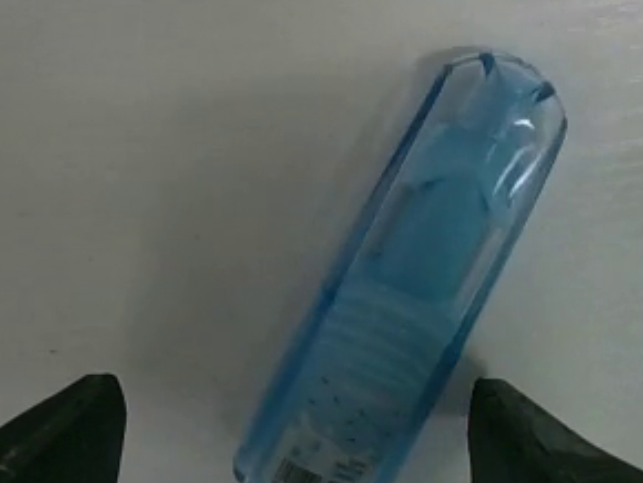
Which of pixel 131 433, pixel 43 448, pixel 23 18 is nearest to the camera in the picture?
pixel 43 448

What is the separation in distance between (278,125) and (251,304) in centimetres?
3.2

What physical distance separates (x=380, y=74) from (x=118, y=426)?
0.241ft

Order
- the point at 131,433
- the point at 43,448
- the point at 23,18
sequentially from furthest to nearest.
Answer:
the point at 131,433 → the point at 23,18 → the point at 43,448

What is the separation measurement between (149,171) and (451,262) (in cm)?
5.1

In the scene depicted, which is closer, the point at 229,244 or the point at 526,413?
the point at 526,413

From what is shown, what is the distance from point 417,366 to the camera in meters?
0.141

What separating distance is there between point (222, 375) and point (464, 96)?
0.214ft

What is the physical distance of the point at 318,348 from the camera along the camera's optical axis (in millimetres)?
143

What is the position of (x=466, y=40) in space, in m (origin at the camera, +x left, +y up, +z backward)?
(-0.021, 0.029, -0.130)

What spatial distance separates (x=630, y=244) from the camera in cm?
13.8

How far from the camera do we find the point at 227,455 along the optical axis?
162 mm

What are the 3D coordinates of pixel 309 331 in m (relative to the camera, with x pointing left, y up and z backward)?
(0.002, -0.015, -0.147)

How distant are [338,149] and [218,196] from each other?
21 mm

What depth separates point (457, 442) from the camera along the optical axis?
0.155m

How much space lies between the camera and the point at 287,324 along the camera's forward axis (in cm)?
15.0

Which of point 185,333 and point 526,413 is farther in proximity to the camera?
point 185,333

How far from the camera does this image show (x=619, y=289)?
14.1 cm

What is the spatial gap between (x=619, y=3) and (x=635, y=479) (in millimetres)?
68

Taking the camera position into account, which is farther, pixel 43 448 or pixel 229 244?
pixel 229 244

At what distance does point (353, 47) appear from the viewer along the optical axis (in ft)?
0.432

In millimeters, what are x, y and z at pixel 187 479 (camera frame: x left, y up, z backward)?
(26, -46, -165)

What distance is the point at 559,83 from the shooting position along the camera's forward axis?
0.130 metres
